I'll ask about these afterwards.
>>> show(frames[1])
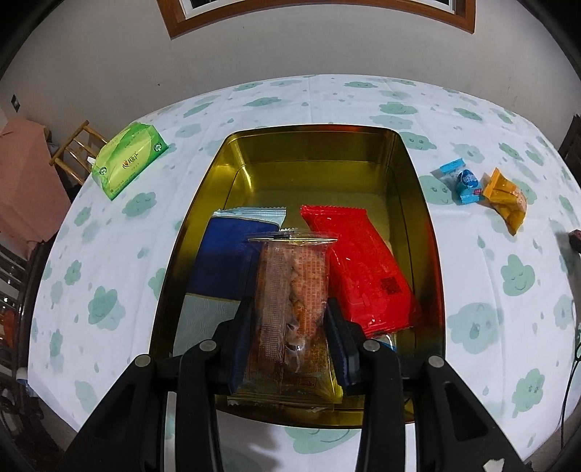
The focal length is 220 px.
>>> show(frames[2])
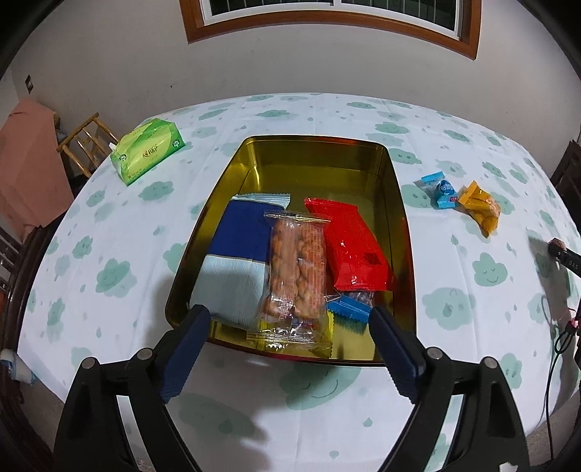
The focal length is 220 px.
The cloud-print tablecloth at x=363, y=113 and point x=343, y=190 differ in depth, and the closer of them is point x=343, y=190.
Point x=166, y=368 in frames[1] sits 6.6 cm from the camera.
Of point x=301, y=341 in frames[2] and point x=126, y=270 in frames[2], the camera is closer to point x=301, y=341 in frames[2].
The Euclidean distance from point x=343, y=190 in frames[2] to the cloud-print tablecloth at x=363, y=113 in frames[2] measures 26.3 cm.
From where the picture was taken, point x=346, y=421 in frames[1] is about 8.5 cm away.
